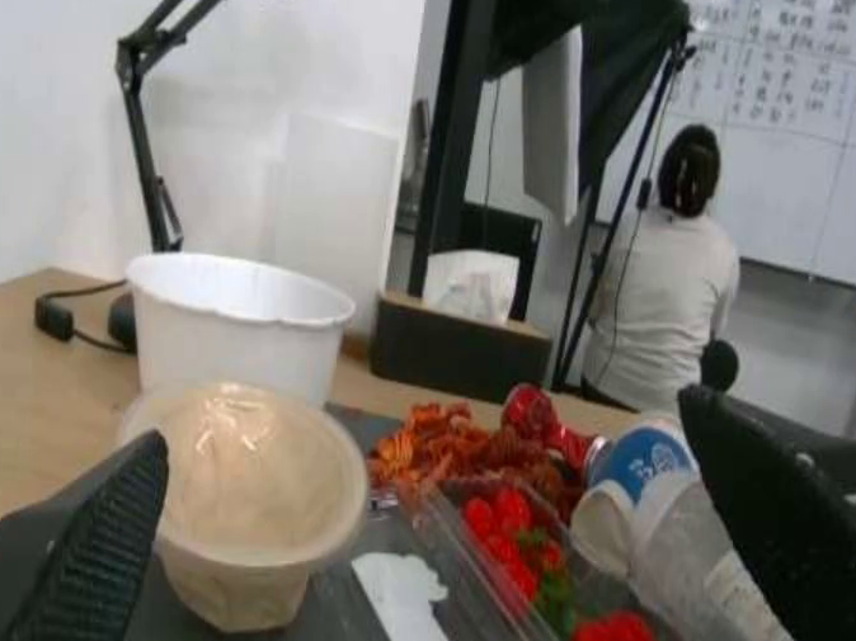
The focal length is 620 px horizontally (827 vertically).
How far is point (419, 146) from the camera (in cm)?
265.5
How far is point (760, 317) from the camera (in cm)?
298.1
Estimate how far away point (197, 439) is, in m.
0.424
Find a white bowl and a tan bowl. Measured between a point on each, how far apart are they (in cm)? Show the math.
White bowl: at (216, 319), depth ≈ 50.6 cm
Tan bowl: at (267, 477), depth ≈ 42.7 cm
Difference in the image plane ≈ 10.4 cm
Depth difference = 50.6 - 42.7 = 7.9 cm
Total distance = sqrt(difference in the image plane^2 + depth difference^2) = sqrt(10.4^2 + 7.9^2) = 13.1 cm
